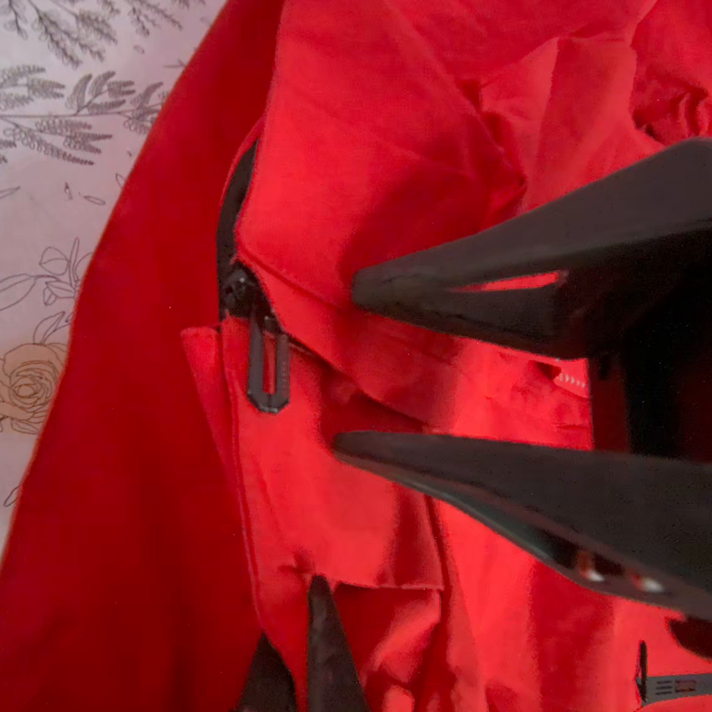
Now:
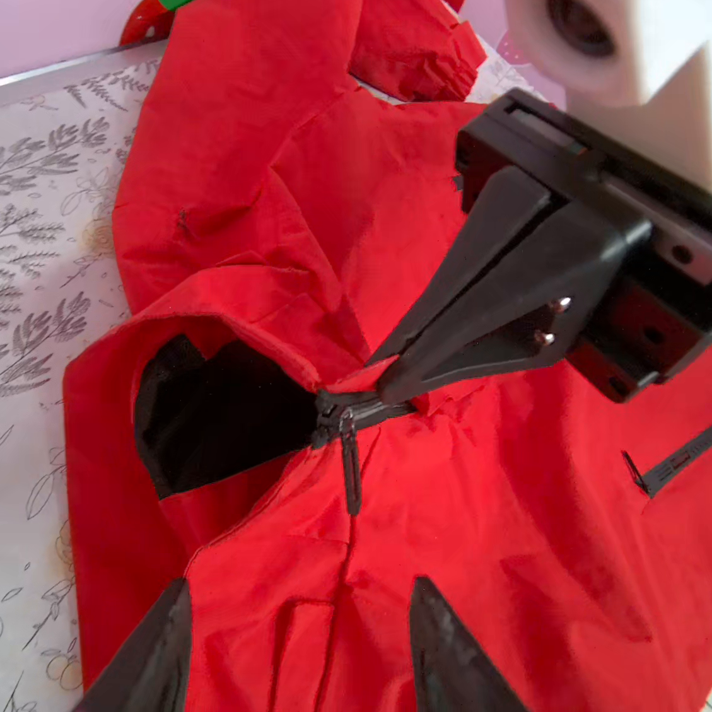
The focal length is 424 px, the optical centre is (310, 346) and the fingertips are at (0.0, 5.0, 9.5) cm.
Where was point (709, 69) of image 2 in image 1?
out of view
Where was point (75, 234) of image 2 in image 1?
[212, 17]
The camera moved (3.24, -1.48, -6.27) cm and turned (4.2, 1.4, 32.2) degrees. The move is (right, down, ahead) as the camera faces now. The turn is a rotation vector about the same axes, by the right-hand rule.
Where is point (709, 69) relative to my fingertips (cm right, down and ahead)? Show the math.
In image 1: out of view, so can't triangulate
Depth by eye ≈ 8.8 cm
Right of the camera ≈ 8.2 cm
Down from the camera ≈ -5.4 cm
Offset = (right, down, depth) − fingertips = (8.2, -5.4, 8.8) − (0.0, 5.0, 9.5) = (8.2, -10.4, -0.7) cm
Between the fingers? no
